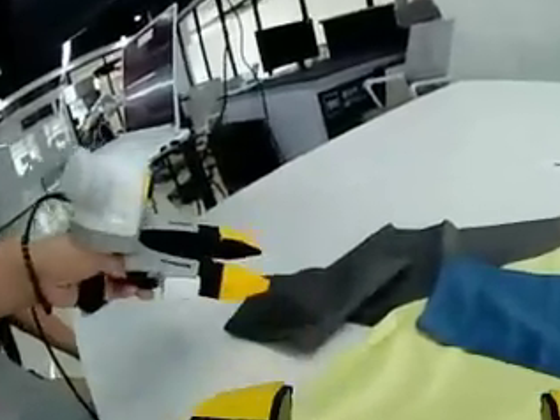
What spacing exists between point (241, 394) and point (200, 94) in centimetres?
361.4

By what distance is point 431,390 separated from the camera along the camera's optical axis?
20.5 centimetres

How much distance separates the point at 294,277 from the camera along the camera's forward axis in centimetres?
37.9

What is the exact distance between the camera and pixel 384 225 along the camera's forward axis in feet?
1.360

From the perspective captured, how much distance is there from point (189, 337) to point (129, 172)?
0.573 feet

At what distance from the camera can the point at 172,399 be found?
0.290 meters

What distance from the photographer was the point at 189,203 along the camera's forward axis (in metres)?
3.314

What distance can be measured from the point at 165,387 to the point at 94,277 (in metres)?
0.115

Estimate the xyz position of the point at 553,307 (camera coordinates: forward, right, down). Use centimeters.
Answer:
(21.2, 19.5, 7.4)

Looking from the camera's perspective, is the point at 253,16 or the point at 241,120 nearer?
the point at 241,120

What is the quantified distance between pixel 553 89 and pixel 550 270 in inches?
30.05

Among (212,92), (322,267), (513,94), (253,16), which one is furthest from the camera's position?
(253,16)

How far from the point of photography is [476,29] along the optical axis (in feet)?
7.302

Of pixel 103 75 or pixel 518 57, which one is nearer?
pixel 518 57

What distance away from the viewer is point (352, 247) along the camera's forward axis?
0.394m

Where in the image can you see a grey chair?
[6, 417]

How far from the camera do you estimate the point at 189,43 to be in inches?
240.77

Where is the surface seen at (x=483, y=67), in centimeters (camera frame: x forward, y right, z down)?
(233.7, 143.4, -109.8)
